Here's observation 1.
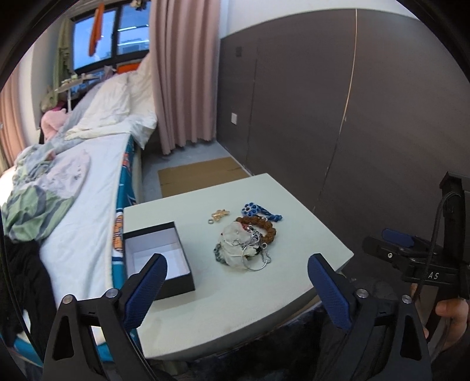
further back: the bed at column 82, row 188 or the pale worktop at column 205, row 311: bed
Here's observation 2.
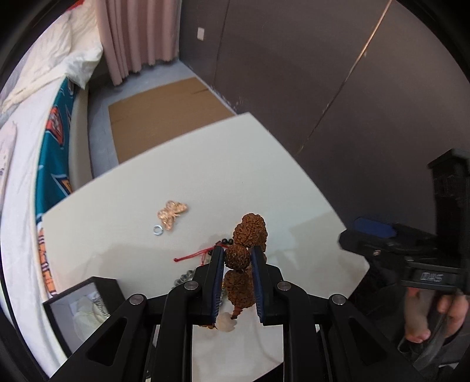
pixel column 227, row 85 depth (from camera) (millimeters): 895
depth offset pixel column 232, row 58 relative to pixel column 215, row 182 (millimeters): 474
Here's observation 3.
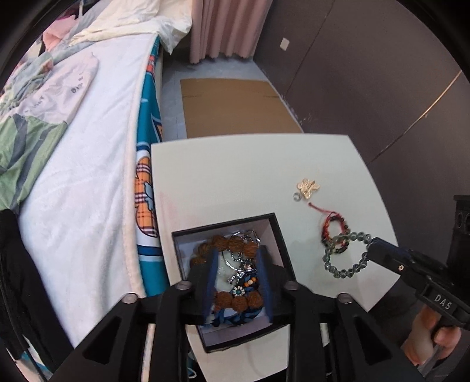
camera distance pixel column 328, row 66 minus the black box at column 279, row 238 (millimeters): 482
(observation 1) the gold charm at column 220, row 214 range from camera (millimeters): 414
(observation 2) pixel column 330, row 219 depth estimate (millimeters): 257
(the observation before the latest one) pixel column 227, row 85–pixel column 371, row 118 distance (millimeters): 816
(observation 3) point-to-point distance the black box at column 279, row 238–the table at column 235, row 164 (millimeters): 137
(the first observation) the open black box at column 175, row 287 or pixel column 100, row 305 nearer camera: pixel column 100, row 305
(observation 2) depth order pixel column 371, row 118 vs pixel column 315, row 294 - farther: pixel column 371, row 118
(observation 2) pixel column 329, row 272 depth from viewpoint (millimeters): 223
